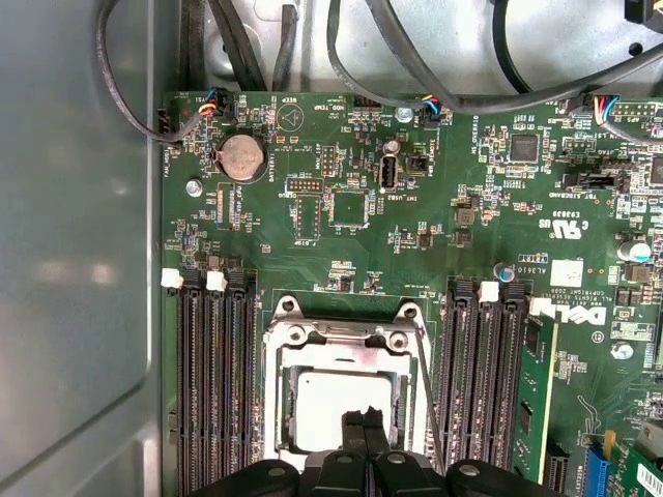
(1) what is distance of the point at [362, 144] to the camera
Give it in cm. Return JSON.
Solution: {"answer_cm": 18.1}
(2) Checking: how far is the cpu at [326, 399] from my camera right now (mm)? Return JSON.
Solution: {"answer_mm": 185}
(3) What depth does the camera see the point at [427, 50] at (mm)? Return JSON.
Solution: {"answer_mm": 188}
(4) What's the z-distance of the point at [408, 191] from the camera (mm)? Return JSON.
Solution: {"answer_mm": 181}
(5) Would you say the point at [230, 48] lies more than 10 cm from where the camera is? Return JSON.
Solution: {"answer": true}
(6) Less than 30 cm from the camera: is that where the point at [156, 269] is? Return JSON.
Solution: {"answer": true}
